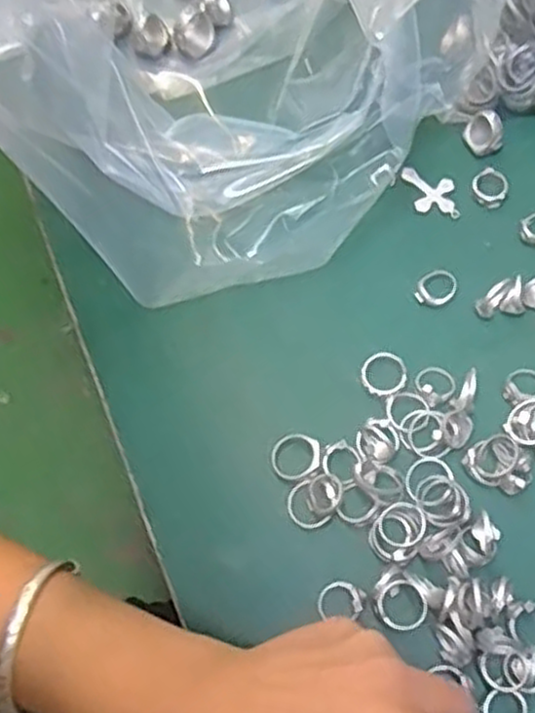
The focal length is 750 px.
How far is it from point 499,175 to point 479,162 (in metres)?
0.020

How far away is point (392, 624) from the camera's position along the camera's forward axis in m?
0.348

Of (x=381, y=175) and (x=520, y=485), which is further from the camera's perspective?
(x=381, y=175)

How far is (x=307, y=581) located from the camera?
14.71 inches

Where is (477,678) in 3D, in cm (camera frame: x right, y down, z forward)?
(9.7, 14.9, 33.7)

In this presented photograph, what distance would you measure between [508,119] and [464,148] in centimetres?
3.7

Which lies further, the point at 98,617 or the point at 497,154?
the point at 497,154

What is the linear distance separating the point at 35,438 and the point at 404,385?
939 mm

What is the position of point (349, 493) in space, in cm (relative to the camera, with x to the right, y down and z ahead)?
(4.3, 7.1, 38.5)

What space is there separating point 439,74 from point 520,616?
0.293 m

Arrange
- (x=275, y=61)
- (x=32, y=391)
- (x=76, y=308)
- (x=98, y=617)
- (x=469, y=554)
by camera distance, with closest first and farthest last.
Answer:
(x=98, y=617), (x=469, y=554), (x=76, y=308), (x=275, y=61), (x=32, y=391)

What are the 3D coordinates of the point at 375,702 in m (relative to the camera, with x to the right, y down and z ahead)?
(0.038, 0.122, 0.260)

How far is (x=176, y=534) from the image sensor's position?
0.394 metres

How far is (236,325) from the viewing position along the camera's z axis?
42.3 cm

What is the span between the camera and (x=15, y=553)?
0.335 m

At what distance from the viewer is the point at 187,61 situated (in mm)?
511

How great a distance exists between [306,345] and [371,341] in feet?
0.118

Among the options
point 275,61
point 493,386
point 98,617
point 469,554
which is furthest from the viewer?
point 275,61

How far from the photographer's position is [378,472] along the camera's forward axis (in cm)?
38.0

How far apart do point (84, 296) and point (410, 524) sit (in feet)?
0.721

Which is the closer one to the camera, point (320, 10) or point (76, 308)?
point (76, 308)

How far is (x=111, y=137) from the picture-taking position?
1.426 feet

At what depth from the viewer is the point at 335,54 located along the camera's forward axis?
46.8 centimetres
